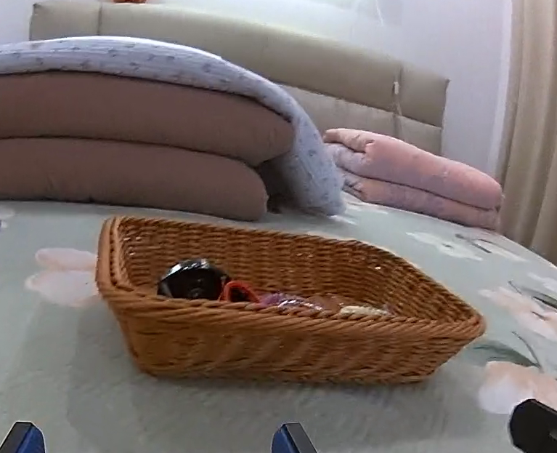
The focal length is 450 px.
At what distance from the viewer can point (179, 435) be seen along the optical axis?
8.52 inches

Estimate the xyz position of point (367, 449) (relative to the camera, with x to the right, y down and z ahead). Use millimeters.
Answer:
(59, 127, 241)

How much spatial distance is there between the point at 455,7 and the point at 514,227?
3.929 ft

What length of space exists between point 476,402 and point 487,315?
26.2 centimetres

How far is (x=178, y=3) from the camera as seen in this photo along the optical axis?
182.5cm

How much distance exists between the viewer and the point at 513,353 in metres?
0.450

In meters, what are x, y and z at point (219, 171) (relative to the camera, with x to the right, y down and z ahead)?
(-0.097, -0.094, 0.756)

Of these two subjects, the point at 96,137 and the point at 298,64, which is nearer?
the point at 96,137

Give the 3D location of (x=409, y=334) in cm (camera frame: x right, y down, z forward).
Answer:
(8.8, 6.5, 28.0)

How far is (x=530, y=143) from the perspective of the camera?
2.064 m

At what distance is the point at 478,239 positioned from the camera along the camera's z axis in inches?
50.46

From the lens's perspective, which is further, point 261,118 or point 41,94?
point 261,118

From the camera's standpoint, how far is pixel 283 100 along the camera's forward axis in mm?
795

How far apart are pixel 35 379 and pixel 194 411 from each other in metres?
0.100

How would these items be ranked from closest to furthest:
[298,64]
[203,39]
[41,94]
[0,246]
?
[0,246]
[41,94]
[203,39]
[298,64]

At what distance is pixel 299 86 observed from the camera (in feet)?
6.164

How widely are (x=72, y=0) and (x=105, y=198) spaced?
1.442 meters

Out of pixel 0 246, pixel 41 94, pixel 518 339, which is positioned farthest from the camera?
pixel 41 94

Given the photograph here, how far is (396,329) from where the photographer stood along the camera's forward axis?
0.275 metres

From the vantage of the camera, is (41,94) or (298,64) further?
(298,64)

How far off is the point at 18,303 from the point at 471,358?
1.385ft

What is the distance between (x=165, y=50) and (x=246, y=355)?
1.981 ft

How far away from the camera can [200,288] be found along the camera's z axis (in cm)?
31.1
